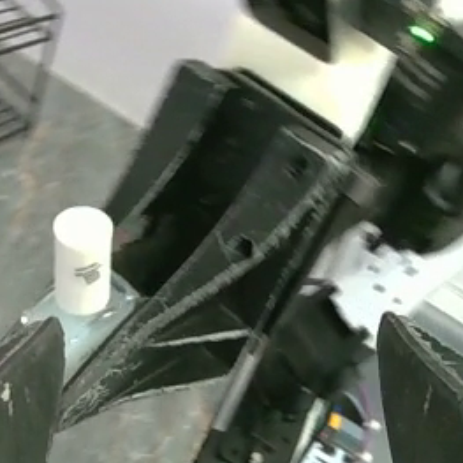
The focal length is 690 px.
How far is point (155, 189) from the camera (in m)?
0.239
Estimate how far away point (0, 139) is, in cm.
76.3
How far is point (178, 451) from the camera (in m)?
0.618
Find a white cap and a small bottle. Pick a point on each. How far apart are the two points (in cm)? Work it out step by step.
White cap: at (83, 229), depth ≈ 18.5 cm
Small bottle: at (90, 300), depth ≈ 20.0 cm
Difference across the image ≈ 2.0 cm
Depth difference = 20.0 − 18.5 = 1.5 cm
Distance = √(difference across the image² + depth difference²) = √(2.0² + 1.5²) = 2.5 cm
